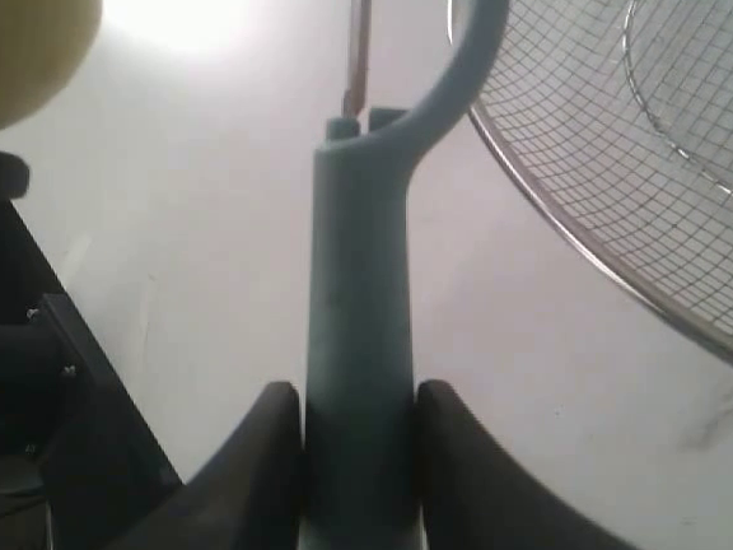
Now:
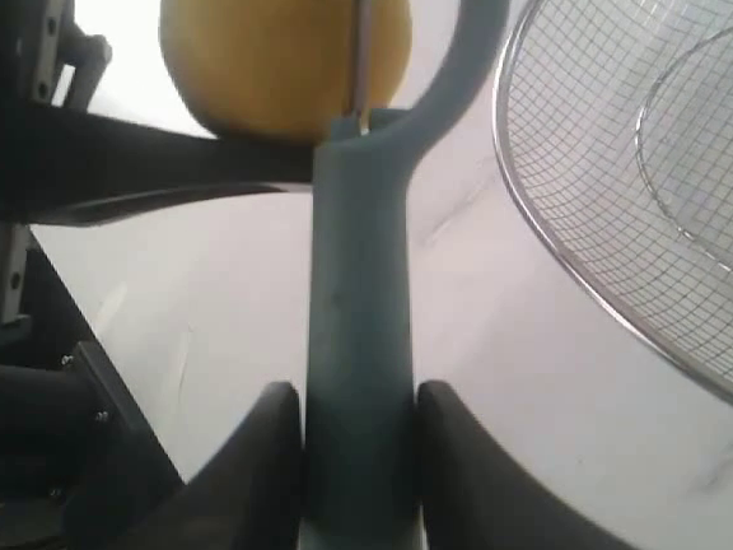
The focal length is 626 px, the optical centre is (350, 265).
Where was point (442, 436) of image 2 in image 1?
on the gripper
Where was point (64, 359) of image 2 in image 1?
[29, 313]
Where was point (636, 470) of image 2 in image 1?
[617, 424]
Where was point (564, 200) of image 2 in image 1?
[535, 118]
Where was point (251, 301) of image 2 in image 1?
[212, 245]
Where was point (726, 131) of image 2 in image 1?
[729, 24]
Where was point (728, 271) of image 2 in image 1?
[728, 194]
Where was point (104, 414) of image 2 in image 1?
[72, 368]
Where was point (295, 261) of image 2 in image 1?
[255, 200]
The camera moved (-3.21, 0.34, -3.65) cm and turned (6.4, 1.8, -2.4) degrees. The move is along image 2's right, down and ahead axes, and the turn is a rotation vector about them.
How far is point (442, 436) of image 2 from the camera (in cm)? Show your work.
In image 1: it moves with the camera, so can't triangulate
Estimated depth ≈ 9.4 cm
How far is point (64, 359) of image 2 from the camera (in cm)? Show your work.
In image 1: (29, 313)
Lens distortion: small
With the camera's turn undone = (29, 313) rotated by (-6.4, -1.8, 2.4) degrees = (-4, 371)
Disparity in x = -4 − 64 = -68 px
Pixels from centre = -4 − 350 = -354 px
Depth = (focal length × move right − pixels from centre × move ahead) ÷ disparity = (626 × (-3.21) − (-354) × (-3.65)) ÷ (-68) = (-2009.46 − 1292.1) ÷ (-68) = -3301.56 ÷ (-68) = 48.6 cm
